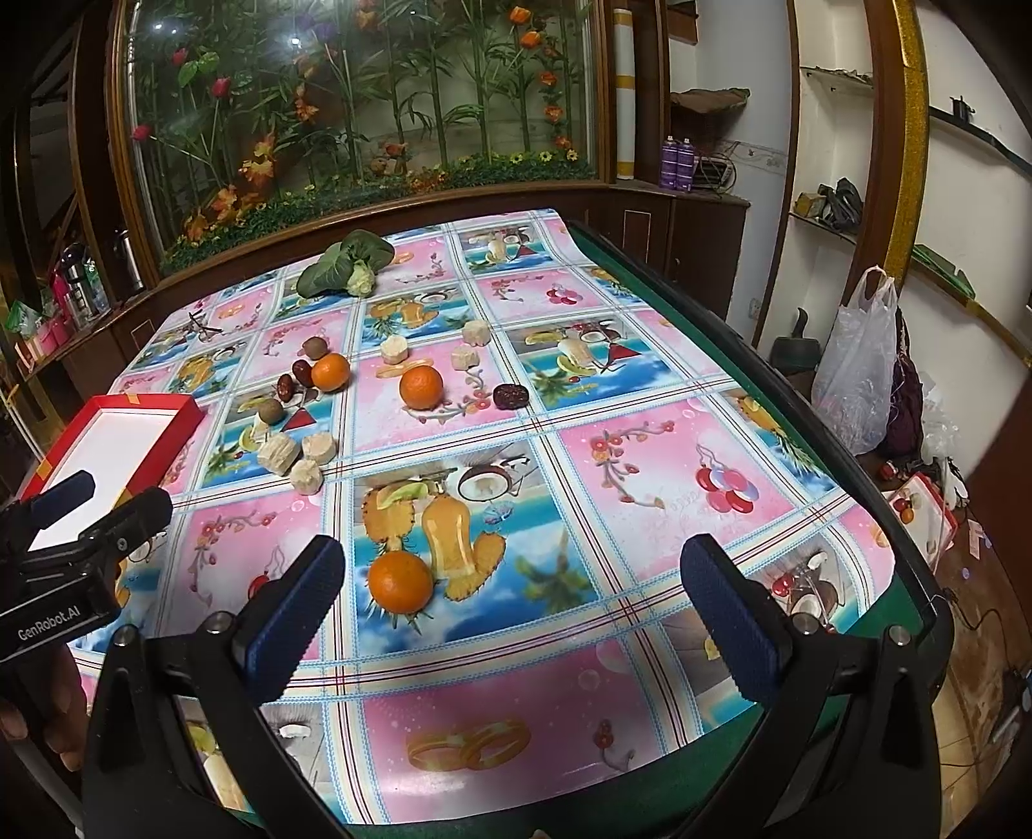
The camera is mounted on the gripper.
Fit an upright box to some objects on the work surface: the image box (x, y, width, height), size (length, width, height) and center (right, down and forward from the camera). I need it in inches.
orange fruit: [368, 551, 66, 64]; [1.2, 1.0, 1.0]; [-2.1, 3.1, 6.6] in

